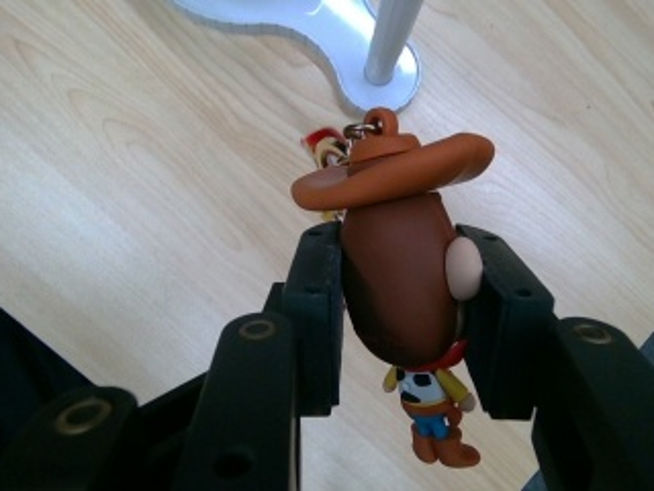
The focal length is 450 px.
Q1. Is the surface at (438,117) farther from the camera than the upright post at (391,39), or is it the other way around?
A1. the surface at (438,117)

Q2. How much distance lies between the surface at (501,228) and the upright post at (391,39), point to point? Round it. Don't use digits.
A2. six inches

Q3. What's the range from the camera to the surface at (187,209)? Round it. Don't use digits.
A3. twelve inches

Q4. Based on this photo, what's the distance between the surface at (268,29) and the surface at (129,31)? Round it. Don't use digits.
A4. four inches

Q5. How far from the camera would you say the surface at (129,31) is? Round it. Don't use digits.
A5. twelve inches

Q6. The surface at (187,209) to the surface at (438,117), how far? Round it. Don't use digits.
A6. seven inches

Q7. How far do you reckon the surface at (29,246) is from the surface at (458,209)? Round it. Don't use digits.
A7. twelve inches

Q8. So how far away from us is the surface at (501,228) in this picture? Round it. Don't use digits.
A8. thirteen inches

